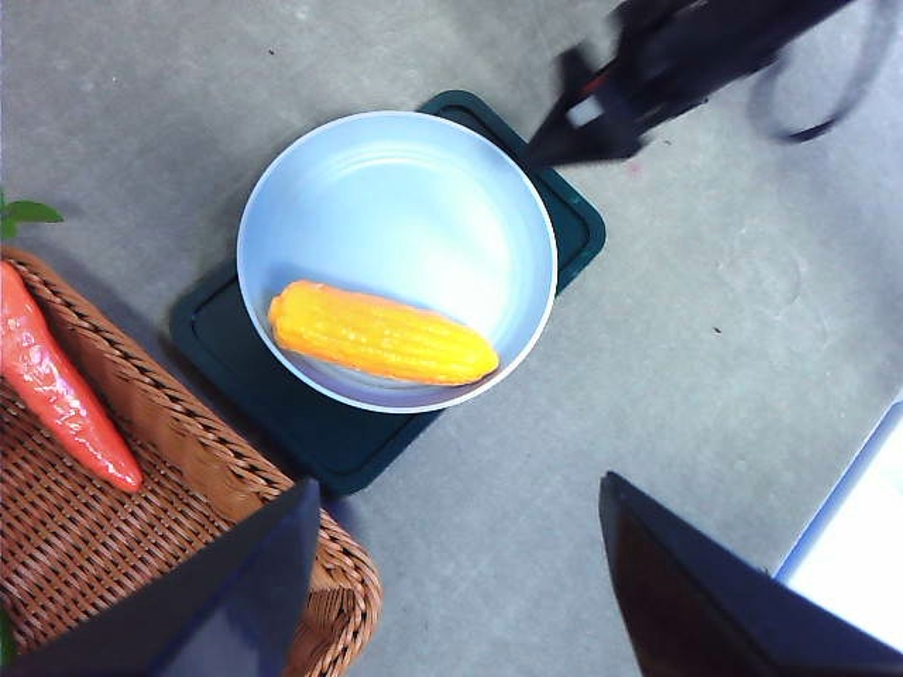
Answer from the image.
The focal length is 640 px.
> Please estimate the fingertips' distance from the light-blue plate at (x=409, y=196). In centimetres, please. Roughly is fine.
35cm.
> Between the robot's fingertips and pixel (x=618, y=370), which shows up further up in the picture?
Pixel (x=618, y=370).
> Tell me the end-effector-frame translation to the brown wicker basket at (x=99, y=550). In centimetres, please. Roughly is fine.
20cm left; 16cm down; 19cm forward.
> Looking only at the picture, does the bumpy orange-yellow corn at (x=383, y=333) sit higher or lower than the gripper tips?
Higher.
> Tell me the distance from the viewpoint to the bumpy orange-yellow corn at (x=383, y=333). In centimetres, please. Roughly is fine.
38cm.
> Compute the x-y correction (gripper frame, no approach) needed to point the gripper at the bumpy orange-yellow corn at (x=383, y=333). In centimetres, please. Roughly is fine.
5cm left; 6cm down.
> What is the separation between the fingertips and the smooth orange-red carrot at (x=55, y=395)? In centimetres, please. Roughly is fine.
30cm.
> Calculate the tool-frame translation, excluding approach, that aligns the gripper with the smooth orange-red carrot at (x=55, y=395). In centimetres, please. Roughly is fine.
21cm left; 7cm down.
